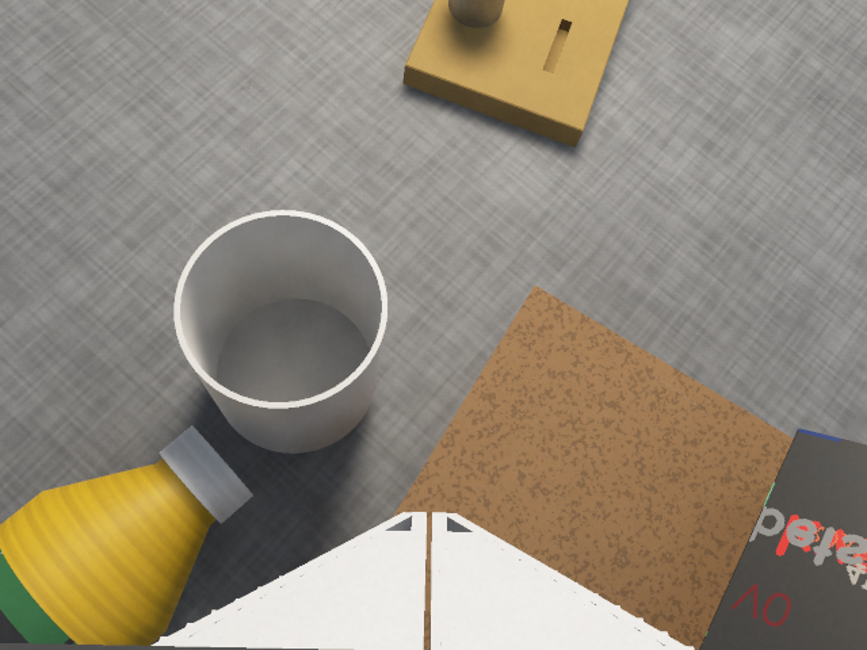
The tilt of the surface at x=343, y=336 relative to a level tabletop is 0°.
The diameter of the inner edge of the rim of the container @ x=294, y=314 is 2.3 inches.
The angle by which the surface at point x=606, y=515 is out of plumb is 90°.
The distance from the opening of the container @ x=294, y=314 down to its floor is 2.7 inches.
